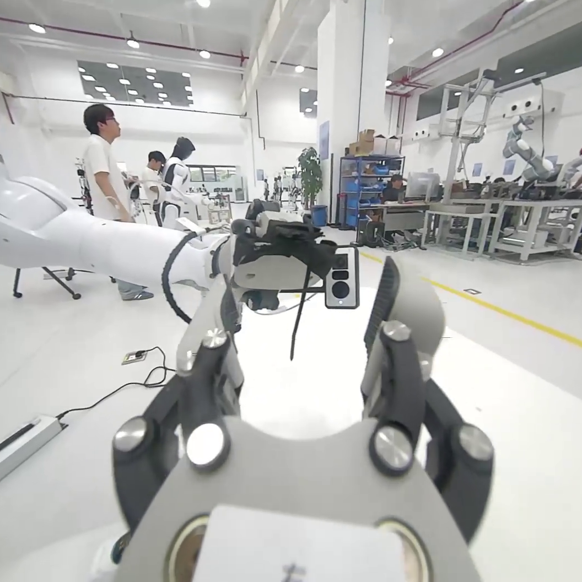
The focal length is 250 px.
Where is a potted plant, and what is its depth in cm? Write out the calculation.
Position in the image: (311, 172)
Edge pixels: (307, 147), (314, 203)
Size in the image = √((314 - 307)² + (203 - 147)²) = 56 px
True size ≈ 122.1 cm
Depth = focal length × true size / size in the image = 250 × 122.1 / 56 = 545.1 cm
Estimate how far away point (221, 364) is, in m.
0.078
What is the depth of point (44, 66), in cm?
511.2
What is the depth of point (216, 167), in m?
6.224
